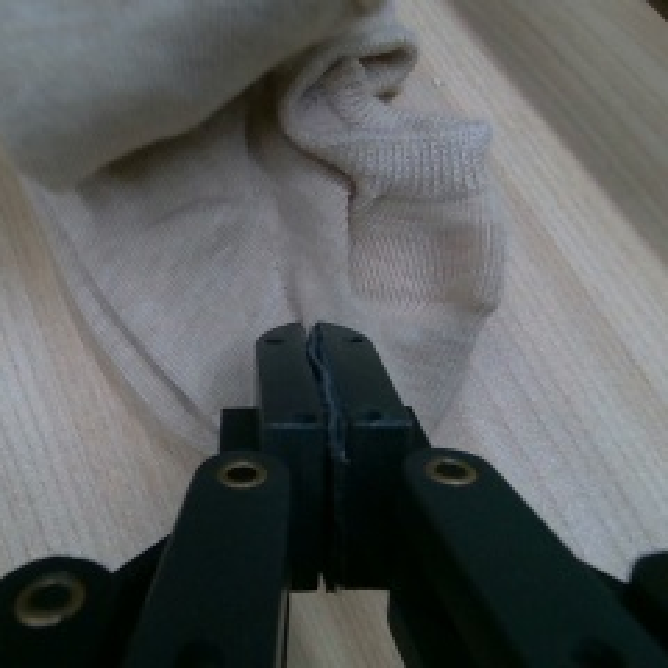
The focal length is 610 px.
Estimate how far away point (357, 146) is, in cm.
10.1
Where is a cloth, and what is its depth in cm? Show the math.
Pixel: (293, 204)
Edge pixels: (45, 225), (502, 225)
Apparent size = 502 − 45 = 457 px
Real size ≈ 8.8 cm
Depth = focal length × real size ÷ apparent size = 610 × 8.8 ÷ 457 = 11.7 cm
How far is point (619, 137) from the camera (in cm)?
13.6
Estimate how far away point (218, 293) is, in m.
0.11
